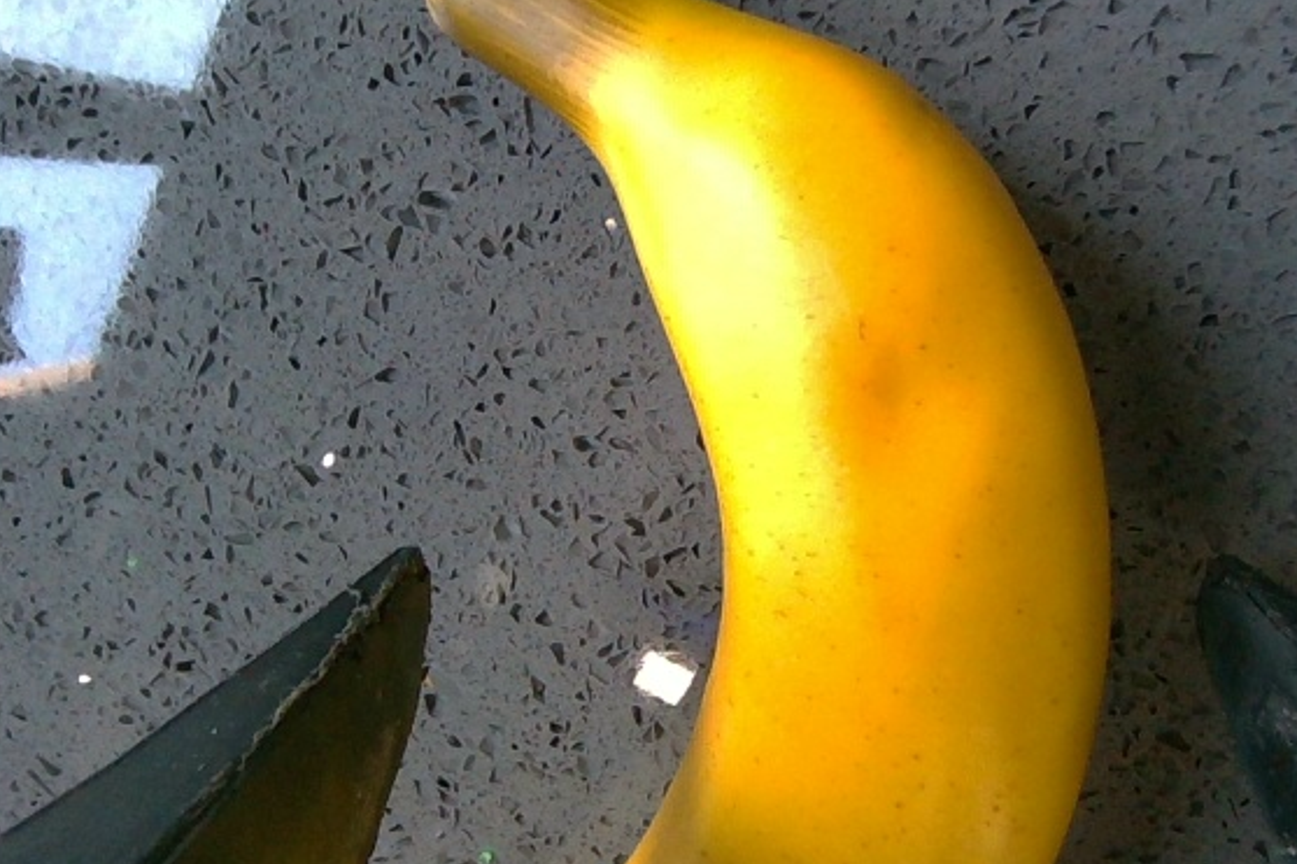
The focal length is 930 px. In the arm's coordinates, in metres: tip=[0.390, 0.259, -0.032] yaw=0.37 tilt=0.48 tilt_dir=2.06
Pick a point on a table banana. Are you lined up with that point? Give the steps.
Table banana: at (865, 320)
Going straight down, the gripper lands at: (811, 579)
Error right in the image ~ 0.003 m
Error up in the image ~ 0.028 m
Image right, in the arm's axes = (cos(yaw), sin(yaw)) = (cos(0.37), sin(0.37)) = (0.932, 0.362)
Image up, in the arm's axes = (-sin(yaw), cos(yaw)) = (-0.362, 0.932)
Move = error right * image right + error up * image up = 0.003 * (0.932, 0.362) + 0.028 * (-0.362, 0.932) = (-0.007, 0.027) m
New position = tip + move = (0.390, 0.259) + (-0.007, 0.027) = (0.383, 0.286) m
Length of the move = sqrt((-0.007)**2 + 0.027**2) = 0.028 m
Lined up (within 0.02 m)? 0.028 >= 0.02, so no
